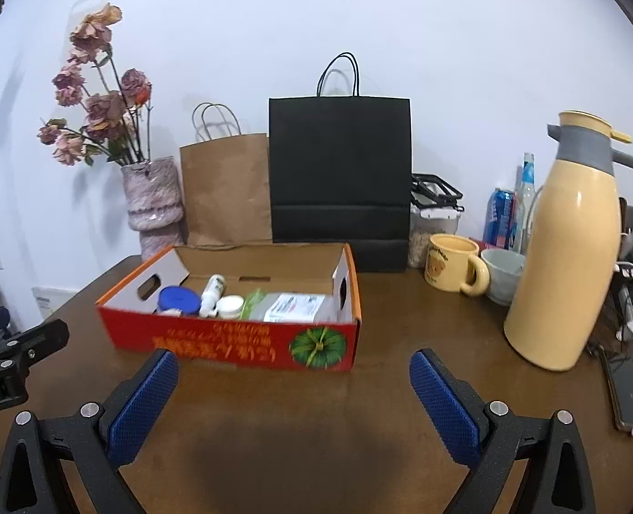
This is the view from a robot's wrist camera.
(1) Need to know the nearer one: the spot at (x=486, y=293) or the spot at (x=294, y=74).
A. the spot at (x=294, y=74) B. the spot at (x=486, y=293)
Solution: B
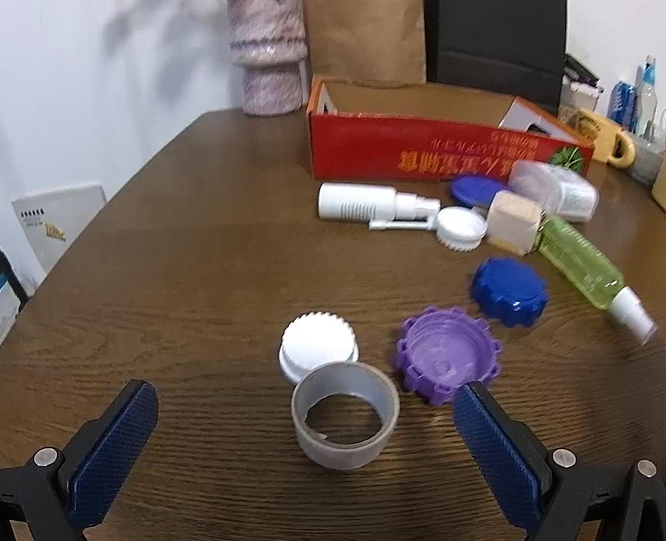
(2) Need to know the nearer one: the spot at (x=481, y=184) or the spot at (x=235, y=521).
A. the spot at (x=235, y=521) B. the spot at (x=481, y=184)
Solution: A
